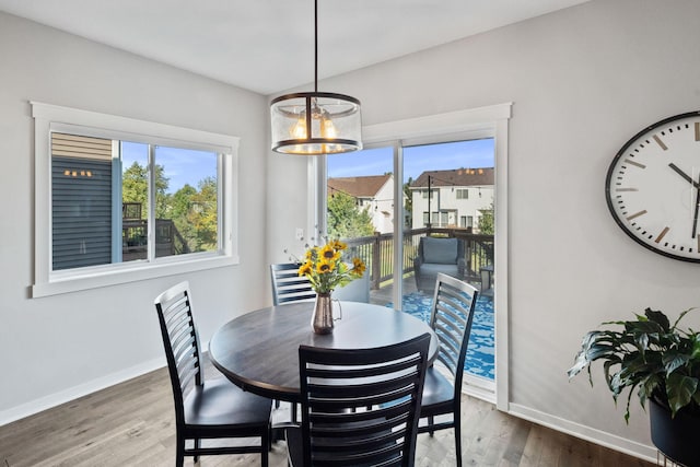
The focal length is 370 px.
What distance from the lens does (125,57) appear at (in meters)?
2.99

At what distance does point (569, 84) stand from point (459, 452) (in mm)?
2256

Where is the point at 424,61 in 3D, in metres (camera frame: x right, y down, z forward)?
(0.59, -1.35, 2.93)

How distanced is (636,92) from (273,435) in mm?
2942

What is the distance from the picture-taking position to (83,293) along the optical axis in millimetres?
2846

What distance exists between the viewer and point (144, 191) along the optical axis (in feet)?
10.7

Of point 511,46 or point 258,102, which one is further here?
point 258,102

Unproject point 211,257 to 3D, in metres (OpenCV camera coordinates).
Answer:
(-1.40, 0.24, 3.77)

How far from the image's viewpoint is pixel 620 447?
219 centimetres

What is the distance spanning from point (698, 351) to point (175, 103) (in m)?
3.84

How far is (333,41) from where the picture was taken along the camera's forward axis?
2.78 m

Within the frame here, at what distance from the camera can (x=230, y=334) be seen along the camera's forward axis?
1.97 meters

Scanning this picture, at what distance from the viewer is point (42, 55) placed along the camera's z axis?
8.40 feet

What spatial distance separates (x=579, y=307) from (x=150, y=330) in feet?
10.9

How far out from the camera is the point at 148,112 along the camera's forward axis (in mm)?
3150

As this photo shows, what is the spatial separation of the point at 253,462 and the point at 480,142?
2.63 m

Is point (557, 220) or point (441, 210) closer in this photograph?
point (557, 220)

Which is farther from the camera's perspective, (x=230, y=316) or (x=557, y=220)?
(x=230, y=316)

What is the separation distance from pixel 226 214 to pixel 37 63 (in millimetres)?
1860

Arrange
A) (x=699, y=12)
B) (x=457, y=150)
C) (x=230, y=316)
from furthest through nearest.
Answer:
(x=230, y=316) → (x=457, y=150) → (x=699, y=12)

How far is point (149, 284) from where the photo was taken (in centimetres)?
323

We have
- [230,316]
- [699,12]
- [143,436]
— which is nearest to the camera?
[699,12]

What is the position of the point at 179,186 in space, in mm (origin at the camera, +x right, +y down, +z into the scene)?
(-1625, -449, 3549)
